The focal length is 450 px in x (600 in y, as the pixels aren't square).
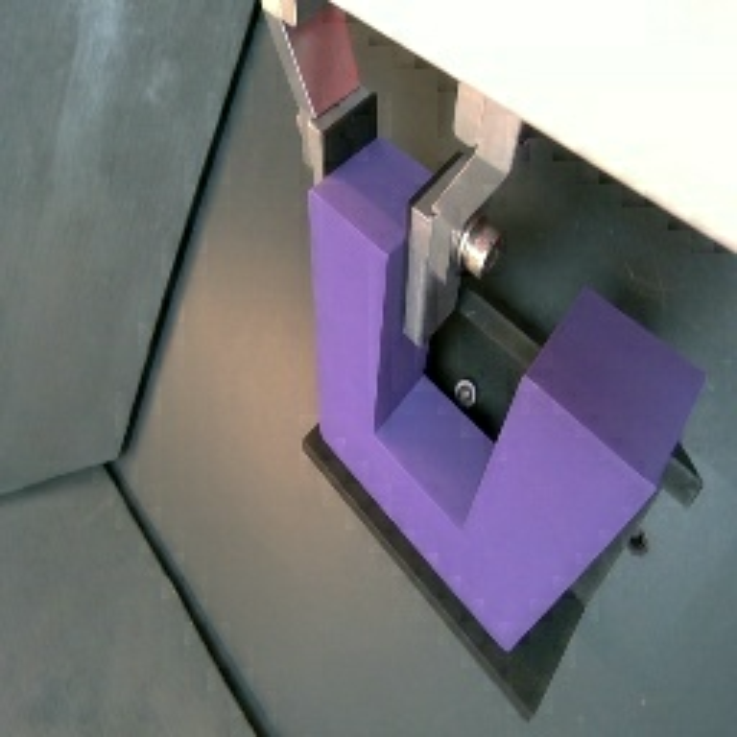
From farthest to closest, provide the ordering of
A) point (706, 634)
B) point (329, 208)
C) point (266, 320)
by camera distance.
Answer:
point (266, 320), point (706, 634), point (329, 208)

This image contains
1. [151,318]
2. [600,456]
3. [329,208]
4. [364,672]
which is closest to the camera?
[600,456]

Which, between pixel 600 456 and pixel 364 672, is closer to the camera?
pixel 600 456

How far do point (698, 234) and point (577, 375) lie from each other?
0.099 metres

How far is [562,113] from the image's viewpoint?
2.67 inches

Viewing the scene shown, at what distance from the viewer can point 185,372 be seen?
30.1 centimetres

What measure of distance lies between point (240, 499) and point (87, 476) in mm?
149

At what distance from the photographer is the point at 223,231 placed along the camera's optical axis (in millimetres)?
280

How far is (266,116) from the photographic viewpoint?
26.0 cm

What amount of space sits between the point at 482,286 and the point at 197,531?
22.0cm

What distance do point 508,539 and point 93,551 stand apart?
0.988ft

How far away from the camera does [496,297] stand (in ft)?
0.636

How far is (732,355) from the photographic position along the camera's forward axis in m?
0.154

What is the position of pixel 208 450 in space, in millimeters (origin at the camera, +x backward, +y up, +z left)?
(-291, -40, 98)

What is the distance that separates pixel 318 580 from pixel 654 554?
0.160 m

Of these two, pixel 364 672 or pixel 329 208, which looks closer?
pixel 329 208

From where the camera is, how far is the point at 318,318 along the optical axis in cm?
15.7

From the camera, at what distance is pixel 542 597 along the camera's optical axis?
0.133 m

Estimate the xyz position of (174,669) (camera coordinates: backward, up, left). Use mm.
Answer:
(-280, -142, 117)

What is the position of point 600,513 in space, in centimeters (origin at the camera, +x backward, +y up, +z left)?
(-10.2, -2.5, -5.5)

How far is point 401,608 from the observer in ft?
0.728

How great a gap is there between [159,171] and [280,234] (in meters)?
0.087

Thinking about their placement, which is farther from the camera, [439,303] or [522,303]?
[522,303]
